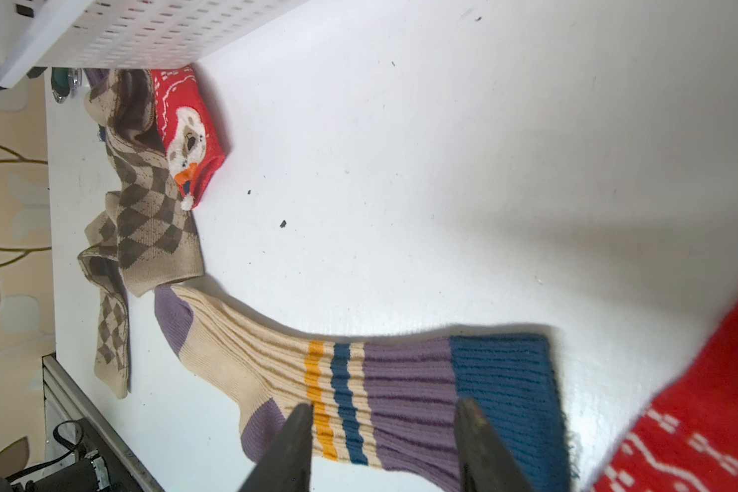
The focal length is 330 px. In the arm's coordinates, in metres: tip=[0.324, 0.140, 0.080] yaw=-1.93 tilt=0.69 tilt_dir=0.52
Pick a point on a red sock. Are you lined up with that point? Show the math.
Red sock: at (730, 463)
Where the gripper would land if lowered vertically: (452, 350)
Gap right in the picture: about 0.088 m
Gap up in the picture: about -0.014 m
Picture right, in the arm's axes = (cos(yaw), sin(yaw)) = (cos(-1.93), sin(-1.93)) = (-0.352, -0.936)
Picture up, in the arm's axes = (-sin(yaw), cos(yaw)) = (0.936, -0.352)
Move = gap right * picture right + gap up * picture up = 0.088 * (-0.352, -0.936) + (-0.014) * (0.936, -0.352) = (-0.044, -0.077) m
Target = tip + move = (0.324, 0.140) + (-0.044, -0.077) = (0.280, 0.063) m
Length of the move = sqrt((-0.044)^2 + (-0.077)^2) = 0.089 m
Lined up (within 0.02 m)? 0.089 >= 0.02, so no
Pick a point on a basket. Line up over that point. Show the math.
Basket: at (143, 20)
Where the gripper would land if lowered vertically: (452, 350)
Gap right in the picture: about -0.149 m
Gap up in the picture: about 0.152 m
Picture right, in the arm's axes = (cos(yaw), sin(yaw)) = (cos(-1.93), sin(-1.93)) = (-0.352, -0.936)
Picture up, in the arm's axes = (-sin(yaw), cos(yaw)) = (0.936, -0.352)
Move = gap right * picture right + gap up * picture up = -0.149 * (-0.352, -0.936) + 0.152 * (0.936, -0.352) = (0.195, 0.086) m
Target = tip + move = (0.324, 0.140) + (0.195, 0.086) = (0.519, 0.226) m
Length of the move = sqrt(0.195^2 + 0.086^2) = 0.213 m
Already lined up (within 0.02 m)? 0.213 >= 0.02, so no
